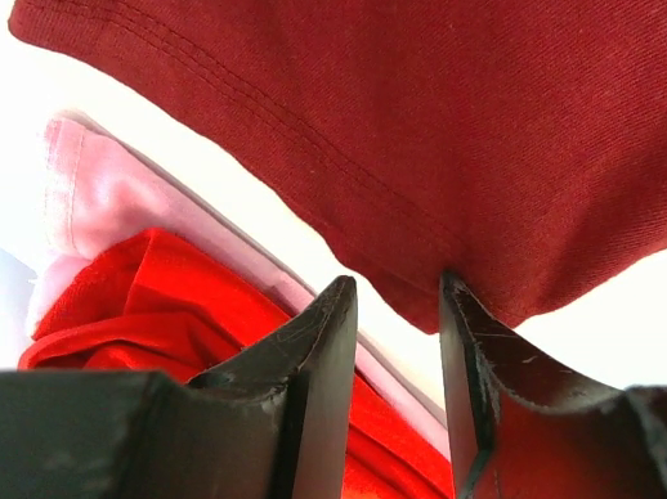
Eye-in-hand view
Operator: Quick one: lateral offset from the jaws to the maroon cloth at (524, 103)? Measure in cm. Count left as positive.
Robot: -2.6
